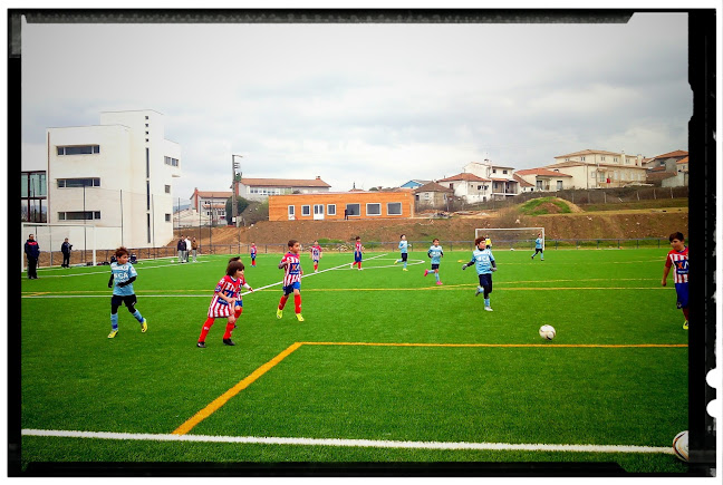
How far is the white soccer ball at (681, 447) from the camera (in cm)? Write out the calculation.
Edges: (684, 430), (684, 461)
Actual size ≈ 20.1 cm
Size in the image = 461 - 430 = 31 px
Focal length ≈ 540 px
Distance from the camera = focal length · actual size / size in the image = 540 · 20.1 / 31 = 350.1 cm
